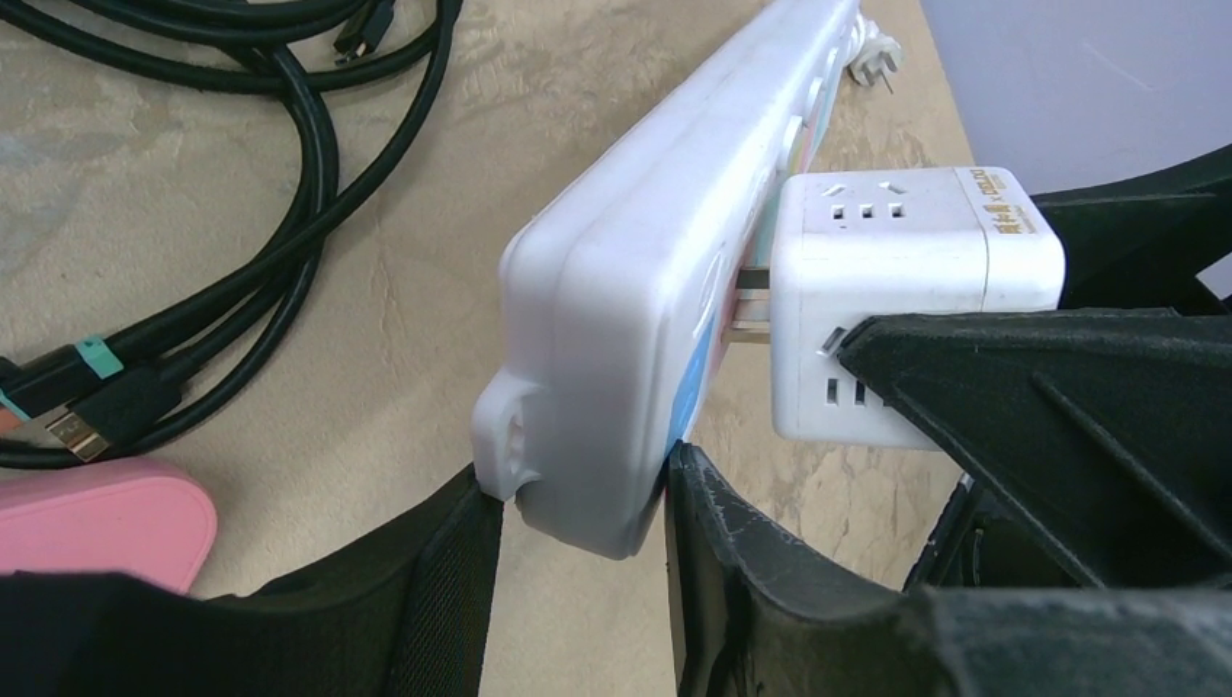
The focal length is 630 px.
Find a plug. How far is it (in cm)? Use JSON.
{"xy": [109, 417], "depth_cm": 15.4}
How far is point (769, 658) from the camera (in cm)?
6.3
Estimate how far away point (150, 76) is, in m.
0.163
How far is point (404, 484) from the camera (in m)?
0.210
